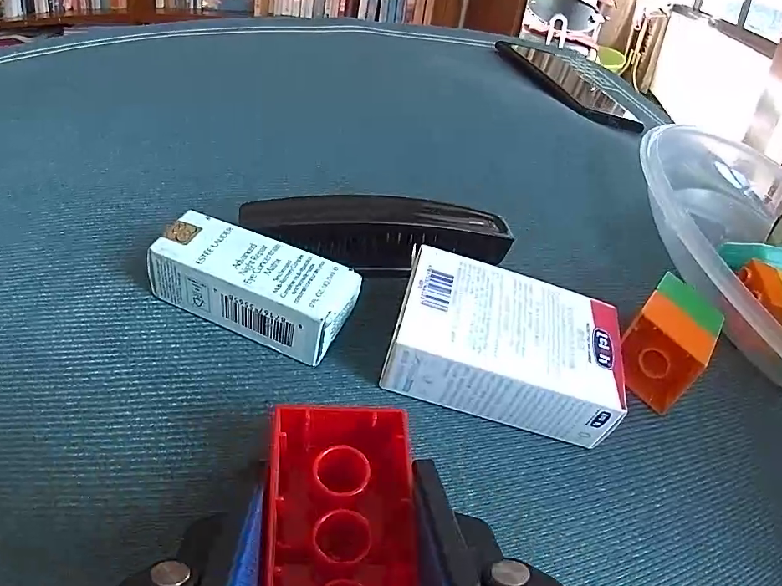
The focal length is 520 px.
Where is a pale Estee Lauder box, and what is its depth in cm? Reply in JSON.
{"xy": [250, 285], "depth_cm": 15.1}
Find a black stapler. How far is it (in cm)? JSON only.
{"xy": [375, 222], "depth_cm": 17.3}
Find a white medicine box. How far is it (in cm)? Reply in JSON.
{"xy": [500, 343], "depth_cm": 14.5}
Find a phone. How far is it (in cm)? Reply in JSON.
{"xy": [567, 84], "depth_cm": 37.0}
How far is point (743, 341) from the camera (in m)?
0.18
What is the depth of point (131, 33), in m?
0.38
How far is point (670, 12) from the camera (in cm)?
289.6
